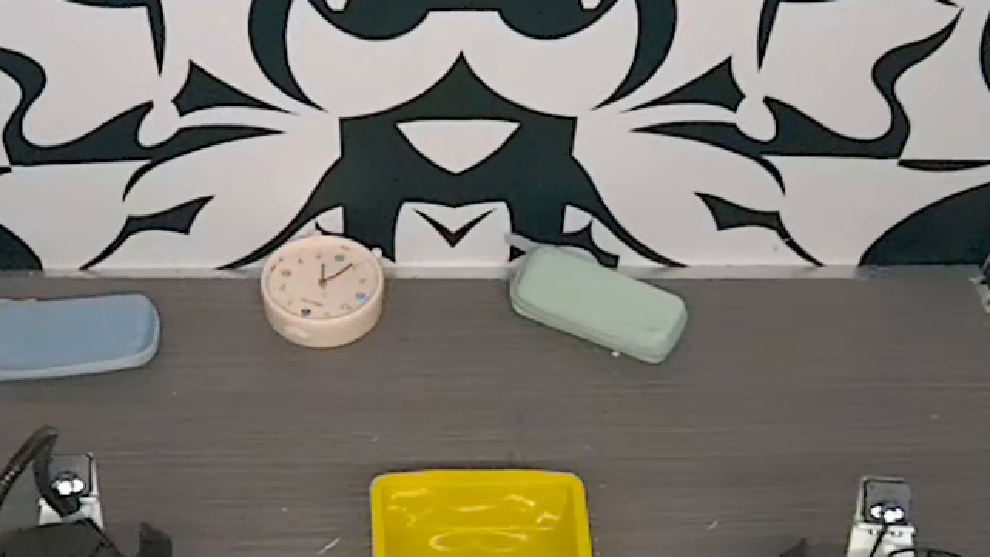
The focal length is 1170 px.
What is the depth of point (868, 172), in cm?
118.8
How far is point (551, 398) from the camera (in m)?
1.161
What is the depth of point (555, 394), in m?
1.159
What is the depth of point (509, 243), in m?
1.253
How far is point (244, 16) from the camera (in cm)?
105.5
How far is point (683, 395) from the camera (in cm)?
114.9
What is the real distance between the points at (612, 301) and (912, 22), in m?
0.372
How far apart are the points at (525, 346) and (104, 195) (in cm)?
45.8
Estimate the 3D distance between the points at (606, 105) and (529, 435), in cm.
32.9
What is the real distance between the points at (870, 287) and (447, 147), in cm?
48.8
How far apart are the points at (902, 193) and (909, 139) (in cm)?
6.5
